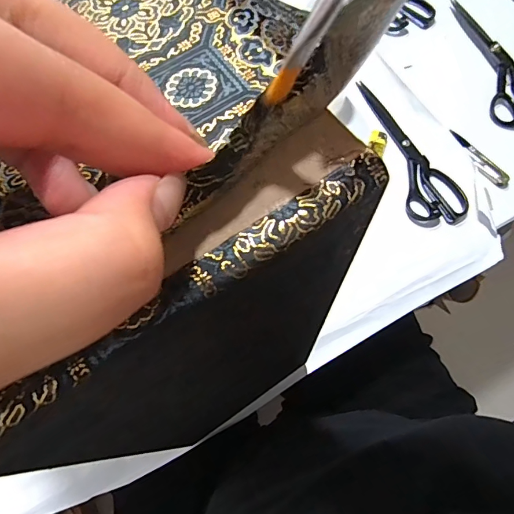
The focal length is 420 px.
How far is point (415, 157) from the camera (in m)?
0.544
